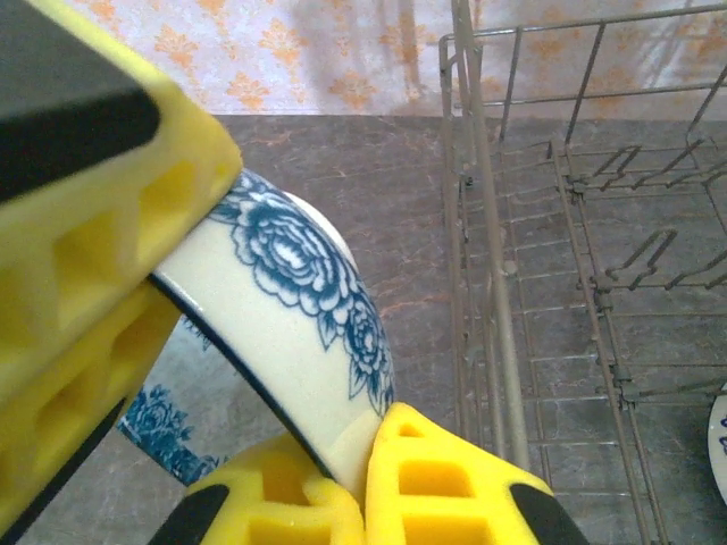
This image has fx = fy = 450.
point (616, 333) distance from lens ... 367 mm
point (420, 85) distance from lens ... 516 mm
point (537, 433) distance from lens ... 336 mm
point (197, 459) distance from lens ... 139 mm
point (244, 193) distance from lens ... 67 mm
